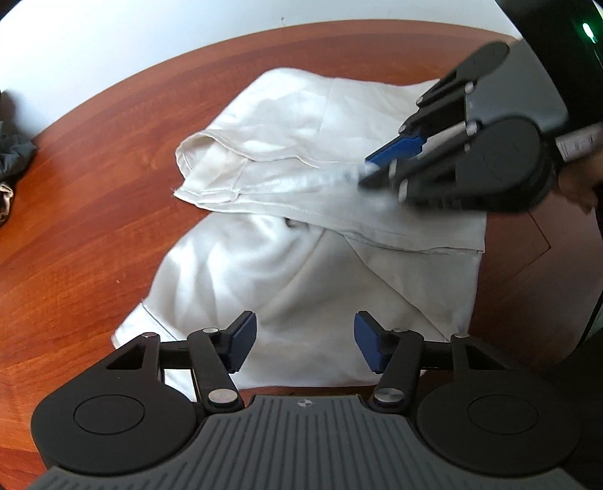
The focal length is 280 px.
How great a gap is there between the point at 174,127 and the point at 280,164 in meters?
0.179

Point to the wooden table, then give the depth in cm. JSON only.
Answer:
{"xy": [94, 196], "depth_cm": 26.2}

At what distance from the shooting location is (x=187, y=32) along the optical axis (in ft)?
1.288

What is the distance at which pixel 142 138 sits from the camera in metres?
0.302

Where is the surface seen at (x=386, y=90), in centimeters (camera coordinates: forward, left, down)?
(29.9, -9.9, -19.8)

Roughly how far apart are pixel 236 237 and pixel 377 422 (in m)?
0.173

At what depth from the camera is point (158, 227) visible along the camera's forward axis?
238 millimetres

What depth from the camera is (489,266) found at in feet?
0.695

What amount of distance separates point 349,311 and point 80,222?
0.302 m

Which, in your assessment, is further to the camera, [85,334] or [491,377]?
[85,334]

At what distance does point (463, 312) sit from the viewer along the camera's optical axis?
0.593 feet

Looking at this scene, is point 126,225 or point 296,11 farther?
point 296,11

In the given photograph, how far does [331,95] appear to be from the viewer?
28.0 cm

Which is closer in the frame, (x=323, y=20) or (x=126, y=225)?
(x=126, y=225)

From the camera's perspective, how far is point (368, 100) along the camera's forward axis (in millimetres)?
279

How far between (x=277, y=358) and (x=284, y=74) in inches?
12.24

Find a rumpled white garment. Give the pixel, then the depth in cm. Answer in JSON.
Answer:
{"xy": [301, 234], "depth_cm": 20.6}

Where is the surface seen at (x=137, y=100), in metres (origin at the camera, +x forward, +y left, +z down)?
(0.354, 0.276, -0.248)

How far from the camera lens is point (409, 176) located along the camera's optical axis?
179 mm
